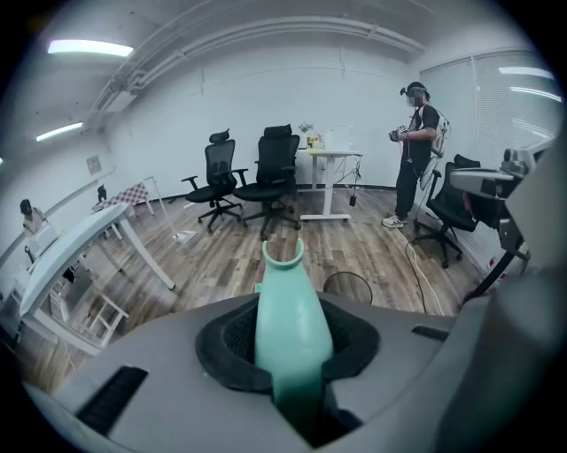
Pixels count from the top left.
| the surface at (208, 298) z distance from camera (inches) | 32.3 |
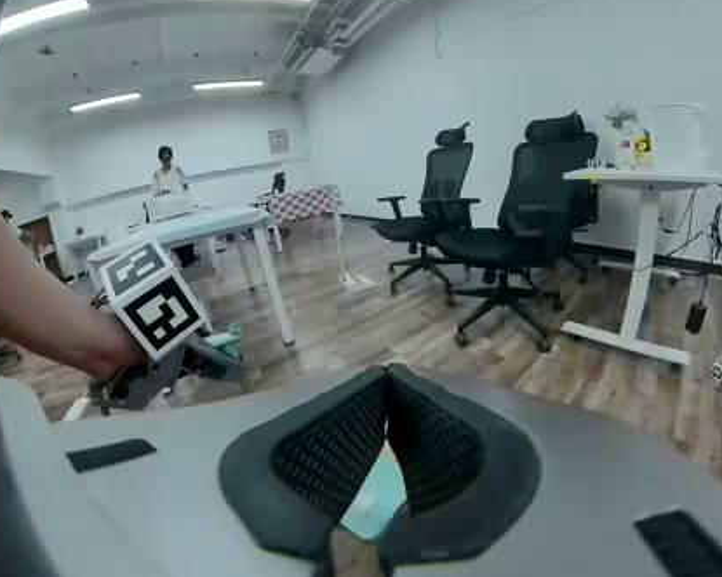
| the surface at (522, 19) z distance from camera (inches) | 49.3 |
